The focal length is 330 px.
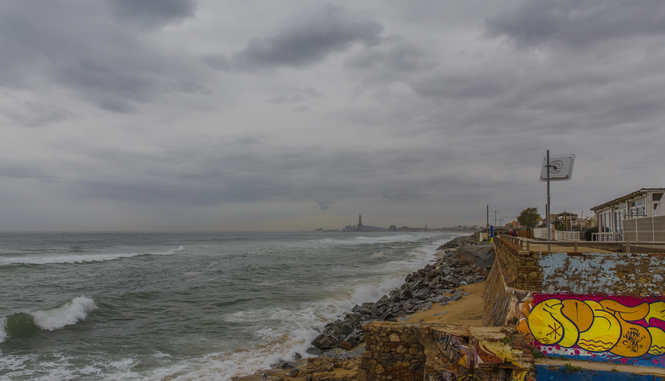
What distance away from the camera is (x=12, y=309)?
14.9m

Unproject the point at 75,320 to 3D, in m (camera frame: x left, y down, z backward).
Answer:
(10.52, 5.33, -13.64)

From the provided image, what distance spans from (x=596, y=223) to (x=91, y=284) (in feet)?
119

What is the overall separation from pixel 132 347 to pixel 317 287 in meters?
10.6

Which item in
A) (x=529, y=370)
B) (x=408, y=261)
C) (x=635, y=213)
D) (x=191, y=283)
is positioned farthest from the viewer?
(x=408, y=261)

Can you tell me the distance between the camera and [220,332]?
1212 centimetres

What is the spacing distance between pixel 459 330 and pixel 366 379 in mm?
2159

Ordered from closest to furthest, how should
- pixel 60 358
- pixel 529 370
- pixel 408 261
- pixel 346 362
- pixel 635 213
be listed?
pixel 529 370 < pixel 346 362 < pixel 60 358 < pixel 635 213 < pixel 408 261

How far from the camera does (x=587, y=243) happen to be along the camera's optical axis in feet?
24.0

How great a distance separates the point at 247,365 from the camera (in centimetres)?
922

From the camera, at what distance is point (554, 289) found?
6445 mm

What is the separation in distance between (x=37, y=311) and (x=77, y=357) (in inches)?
204

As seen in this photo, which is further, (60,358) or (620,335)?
(60,358)

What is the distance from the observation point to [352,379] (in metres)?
7.17

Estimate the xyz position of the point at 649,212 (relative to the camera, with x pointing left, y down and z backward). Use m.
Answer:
(-14.21, 0.99, -14.97)

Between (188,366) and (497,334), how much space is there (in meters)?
8.09

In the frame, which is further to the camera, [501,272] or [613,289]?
[501,272]

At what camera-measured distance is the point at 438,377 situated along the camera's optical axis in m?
5.76

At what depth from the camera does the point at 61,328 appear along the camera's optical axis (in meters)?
12.9

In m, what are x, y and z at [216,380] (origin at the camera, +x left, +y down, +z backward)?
(2.92, 4.77, -8.39)

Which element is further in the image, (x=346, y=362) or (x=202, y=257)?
(x=202, y=257)

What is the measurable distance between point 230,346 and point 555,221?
102 feet

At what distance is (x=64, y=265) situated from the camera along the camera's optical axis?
30203 mm
